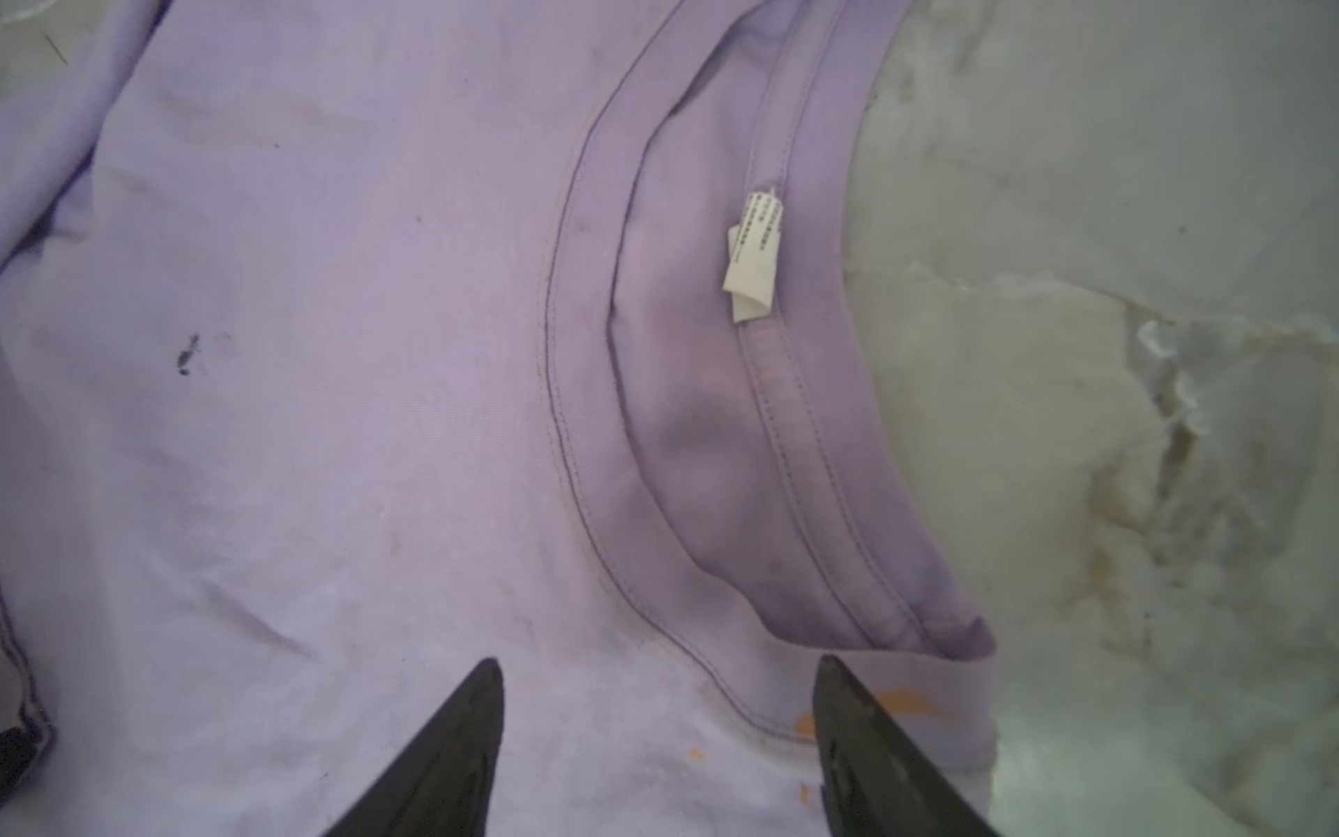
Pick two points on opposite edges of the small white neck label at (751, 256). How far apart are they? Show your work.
Real span ≈ 3.4 cm
Opposite edges: (744, 322), (759, 189)
Span in pixels = √((759 - 744)² + (322 - 189)²) = 134 px
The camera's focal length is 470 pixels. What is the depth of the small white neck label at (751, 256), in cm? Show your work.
Depth = focal length · real span / span in pixels = 470 · 3.4 / 134 = 11.9 cm
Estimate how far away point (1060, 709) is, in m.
0.103
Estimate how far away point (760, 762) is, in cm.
11.5
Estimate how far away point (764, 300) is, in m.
0.124
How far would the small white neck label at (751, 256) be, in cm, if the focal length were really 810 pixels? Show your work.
Depth = focal length · real span / span in pixels = 810 · 3.4 / 134 = 20.6 cm
